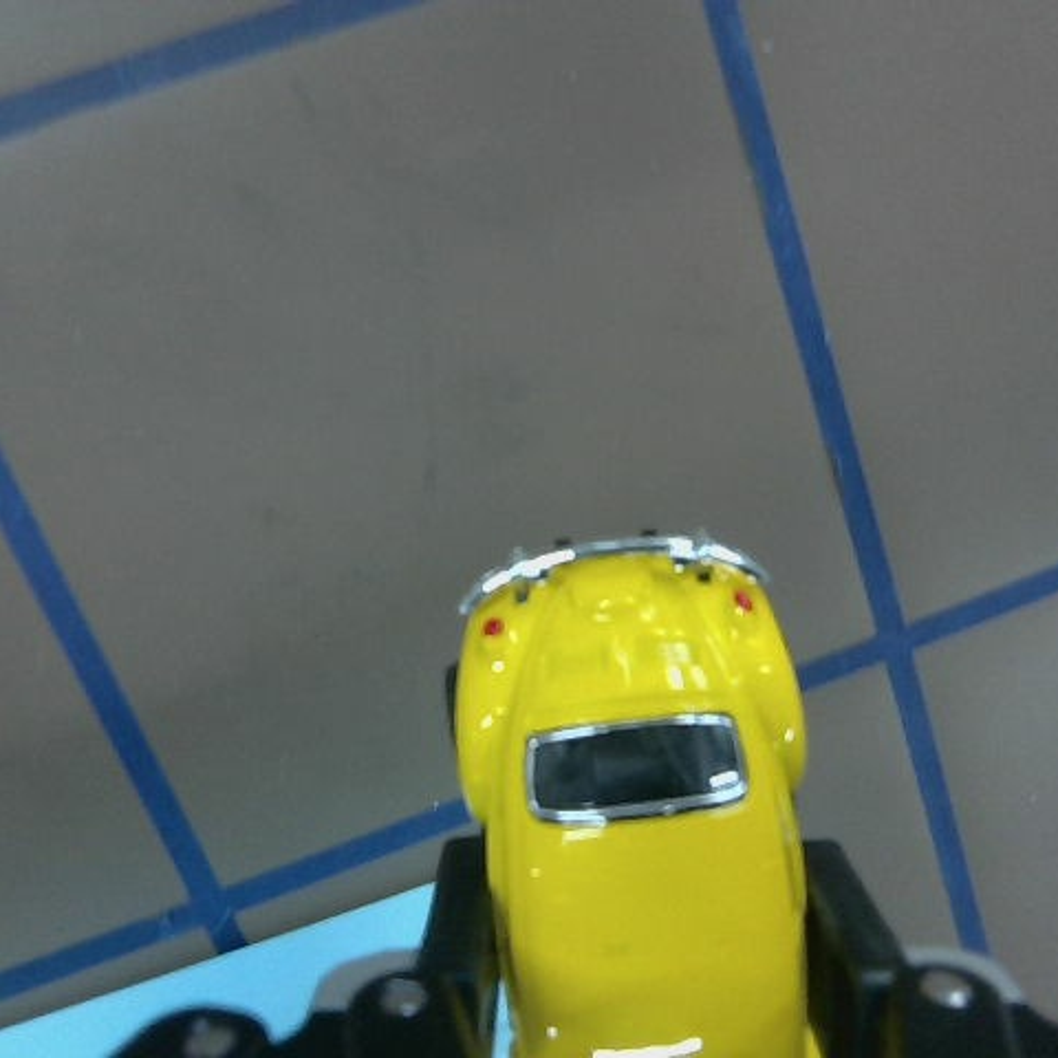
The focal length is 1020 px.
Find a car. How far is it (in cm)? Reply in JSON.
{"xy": [633, 739], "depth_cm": 12.5}
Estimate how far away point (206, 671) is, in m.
0.31
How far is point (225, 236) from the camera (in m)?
0.28
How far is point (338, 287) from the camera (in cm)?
28.8
